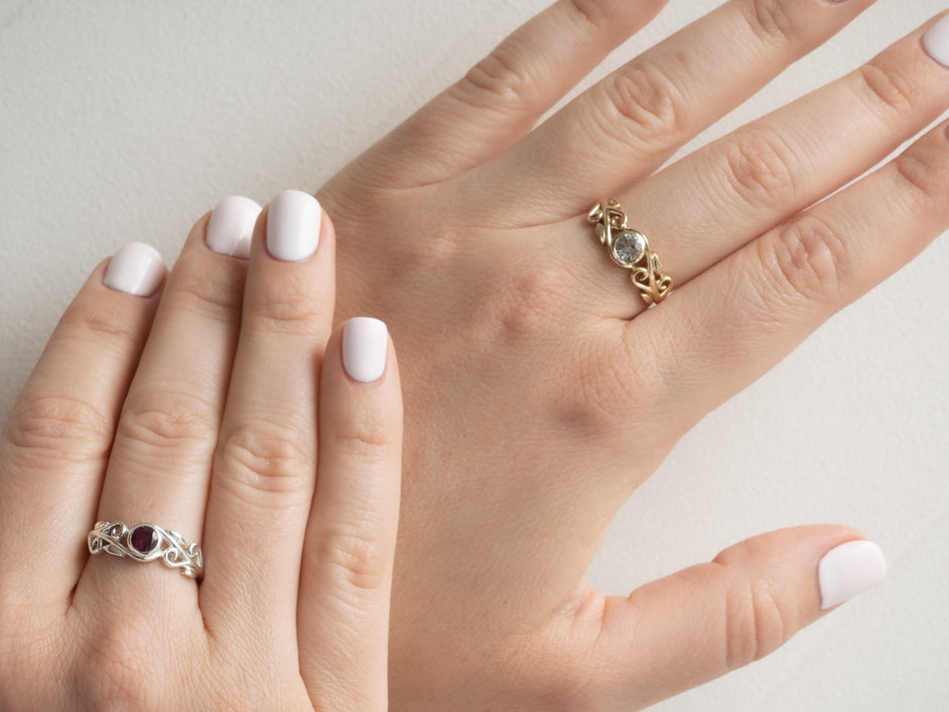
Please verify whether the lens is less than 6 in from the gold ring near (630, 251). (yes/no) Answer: no
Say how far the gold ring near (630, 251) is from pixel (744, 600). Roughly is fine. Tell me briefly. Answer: It comes to 2 in.
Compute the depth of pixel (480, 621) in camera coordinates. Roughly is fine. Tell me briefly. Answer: Approximately 9 in.
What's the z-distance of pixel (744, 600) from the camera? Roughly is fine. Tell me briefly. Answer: Roughly 9 in from the viewpoint.
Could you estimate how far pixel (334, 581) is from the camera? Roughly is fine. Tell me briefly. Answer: Close to 9 in.
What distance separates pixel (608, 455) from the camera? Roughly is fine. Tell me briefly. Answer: About 9 in.
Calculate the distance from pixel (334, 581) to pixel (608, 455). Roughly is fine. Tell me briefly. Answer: Somewhere around 2 in.
